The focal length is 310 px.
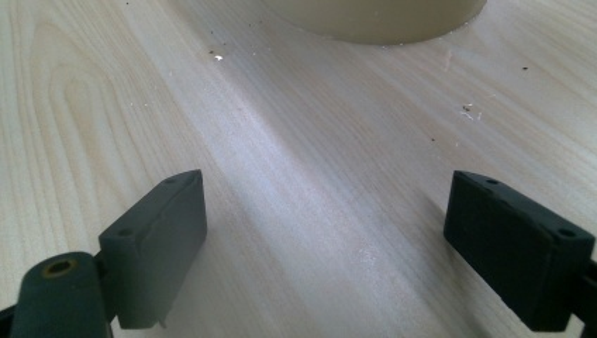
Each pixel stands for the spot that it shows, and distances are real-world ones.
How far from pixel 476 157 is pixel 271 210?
8.1 centimetres

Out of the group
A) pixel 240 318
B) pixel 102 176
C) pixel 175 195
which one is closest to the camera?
pixel 175 195

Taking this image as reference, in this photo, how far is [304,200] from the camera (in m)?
0.11

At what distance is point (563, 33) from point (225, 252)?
0.619 ft

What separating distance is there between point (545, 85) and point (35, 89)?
0.742 feet

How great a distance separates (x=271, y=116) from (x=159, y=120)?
0.05 metres

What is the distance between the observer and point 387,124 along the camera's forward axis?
0.408ft

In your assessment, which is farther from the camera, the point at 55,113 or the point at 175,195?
the point at 55,113

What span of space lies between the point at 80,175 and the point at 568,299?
148 mm

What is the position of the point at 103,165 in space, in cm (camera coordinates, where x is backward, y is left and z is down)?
(-11.6, 7.4, -0.1)

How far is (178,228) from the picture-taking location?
2.77 inches

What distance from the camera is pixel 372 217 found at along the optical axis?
106 millimetres

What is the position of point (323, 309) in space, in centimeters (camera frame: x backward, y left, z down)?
(-9.2, -0.8, 4.2)

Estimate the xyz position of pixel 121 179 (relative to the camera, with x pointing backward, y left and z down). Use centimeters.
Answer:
(-11.3, 6.6, 0.4)

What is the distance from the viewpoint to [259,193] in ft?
0.36

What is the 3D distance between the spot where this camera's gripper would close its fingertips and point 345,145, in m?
0.02

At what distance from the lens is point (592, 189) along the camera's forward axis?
11.0 centimetres

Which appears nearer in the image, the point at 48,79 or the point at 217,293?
the point at 217,293

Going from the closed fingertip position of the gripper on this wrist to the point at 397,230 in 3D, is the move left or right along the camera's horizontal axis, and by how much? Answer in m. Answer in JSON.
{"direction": "right", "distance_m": 0.025}

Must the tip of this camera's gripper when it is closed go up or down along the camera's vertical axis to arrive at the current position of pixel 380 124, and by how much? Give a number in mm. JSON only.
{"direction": "up", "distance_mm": 24}

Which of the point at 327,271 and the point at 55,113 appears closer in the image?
the point at 327,271

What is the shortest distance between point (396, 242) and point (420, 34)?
101 mm

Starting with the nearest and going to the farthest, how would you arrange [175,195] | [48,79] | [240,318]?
[175,195], [240,318], [48,79]

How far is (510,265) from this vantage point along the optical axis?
0.07 metres

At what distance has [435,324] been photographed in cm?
9.0

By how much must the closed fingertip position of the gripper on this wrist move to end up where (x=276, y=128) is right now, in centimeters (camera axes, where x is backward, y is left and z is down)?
(-1.1, 1.7, -2.2)

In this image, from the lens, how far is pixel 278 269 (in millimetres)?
98
